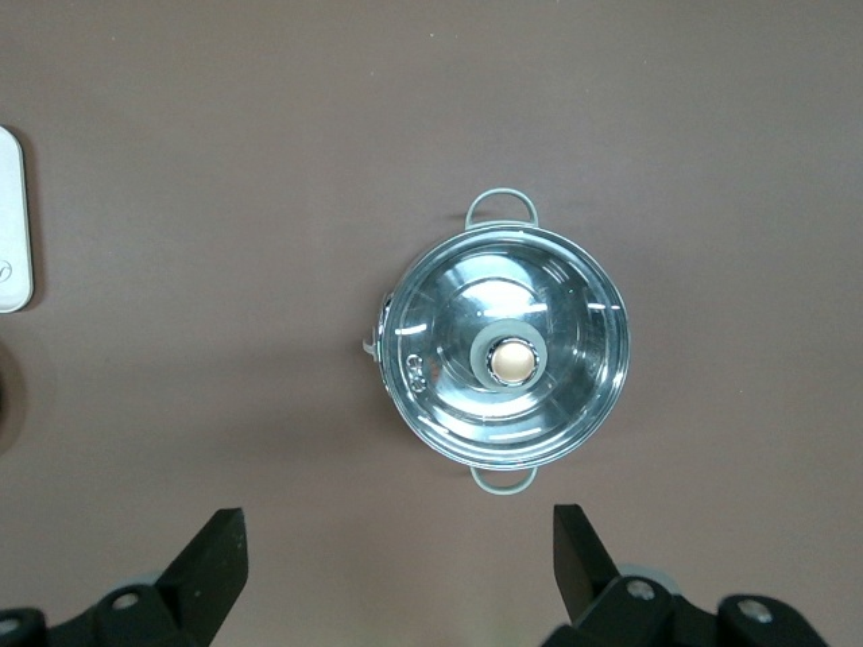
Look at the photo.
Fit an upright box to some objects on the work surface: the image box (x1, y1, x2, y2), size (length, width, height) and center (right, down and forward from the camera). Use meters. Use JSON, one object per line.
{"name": "silver pot with glass lid", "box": [364, 189, 630, 495], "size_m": [0.280, 0.261, 0.181], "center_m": [0.080, 0.043, 0.549]}

